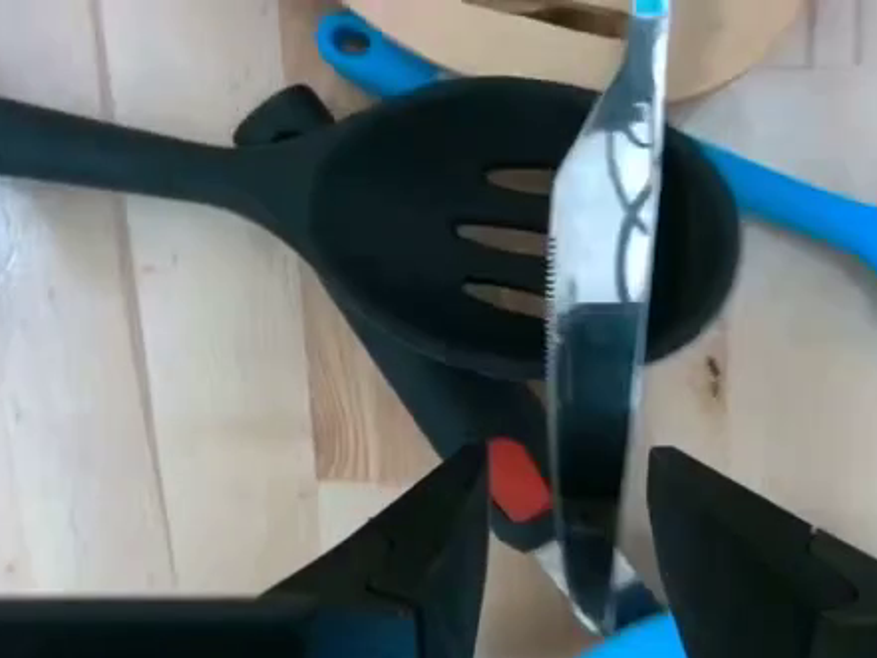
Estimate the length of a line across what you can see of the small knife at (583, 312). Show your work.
Actual size ≈ 1.5 cm
Endpoints: (548, 310), (647, 318)
Apparent size = sqrt((647 - 548)^2 + (318 - 310)^2) = 99 px
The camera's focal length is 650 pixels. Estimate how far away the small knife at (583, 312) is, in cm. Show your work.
Depth = focal length * actual size / apparent size = 650 * 1.5 / 99 = 9.8 cm
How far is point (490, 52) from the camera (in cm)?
13.2
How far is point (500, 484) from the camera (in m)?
0.14
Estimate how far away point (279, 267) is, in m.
0.16
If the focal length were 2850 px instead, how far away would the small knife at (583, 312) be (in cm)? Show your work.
Depth = focal length * actual size / apparent size = 2850 * 1.5 / 99 = 43.2 cm
